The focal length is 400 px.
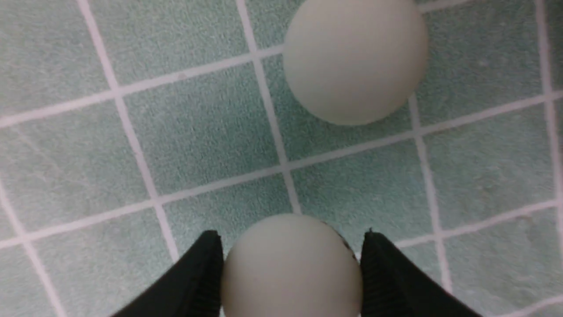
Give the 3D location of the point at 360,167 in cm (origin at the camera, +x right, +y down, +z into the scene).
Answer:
(2.7, 0.2, 13.8)

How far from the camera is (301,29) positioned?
10.4 cm

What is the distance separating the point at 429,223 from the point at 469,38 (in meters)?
0.064

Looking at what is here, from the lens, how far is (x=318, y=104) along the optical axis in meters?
0.106

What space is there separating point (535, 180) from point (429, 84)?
52 mm

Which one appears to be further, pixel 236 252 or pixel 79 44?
pixel 79 44

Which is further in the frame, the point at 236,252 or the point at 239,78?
the point at 239,78

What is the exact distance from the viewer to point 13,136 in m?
0.131

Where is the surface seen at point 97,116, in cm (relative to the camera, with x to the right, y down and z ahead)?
(-6.1, -1.5, 13.1)

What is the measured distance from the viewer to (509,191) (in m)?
0.141

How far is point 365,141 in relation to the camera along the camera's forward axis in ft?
0.446

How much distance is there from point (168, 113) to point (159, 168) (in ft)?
0.062

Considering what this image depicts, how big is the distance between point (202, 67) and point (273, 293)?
7.5cm

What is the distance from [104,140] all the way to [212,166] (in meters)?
0.036

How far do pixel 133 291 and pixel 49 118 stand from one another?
2.58 inches

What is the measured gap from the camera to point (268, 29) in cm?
12.9

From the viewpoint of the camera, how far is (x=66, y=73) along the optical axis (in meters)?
0.128

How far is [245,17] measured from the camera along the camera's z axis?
12.8cm

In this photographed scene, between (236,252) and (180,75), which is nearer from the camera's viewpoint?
(236,252)

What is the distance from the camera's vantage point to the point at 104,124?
0.432 ft

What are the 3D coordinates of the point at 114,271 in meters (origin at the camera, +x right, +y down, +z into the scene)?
(-0.059, 0.038, 0.140)
